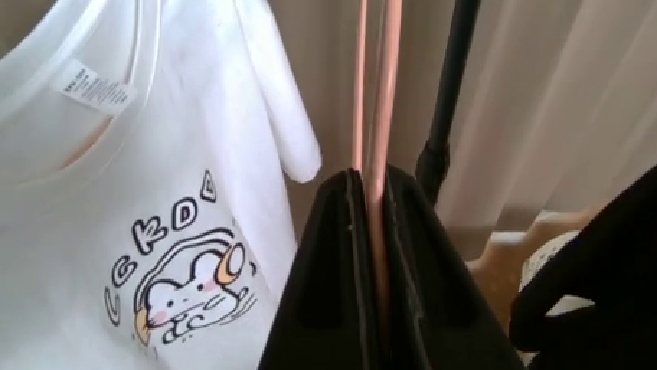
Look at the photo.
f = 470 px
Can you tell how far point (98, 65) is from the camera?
I'd estimate 11.9 inches.
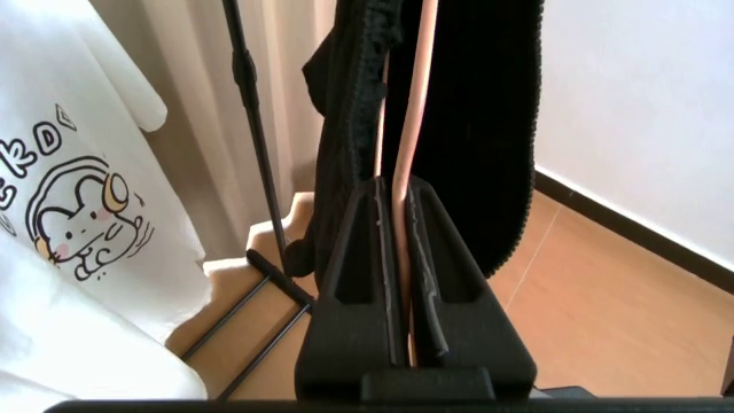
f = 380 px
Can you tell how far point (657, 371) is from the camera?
I'd estimate 43.7 inches.
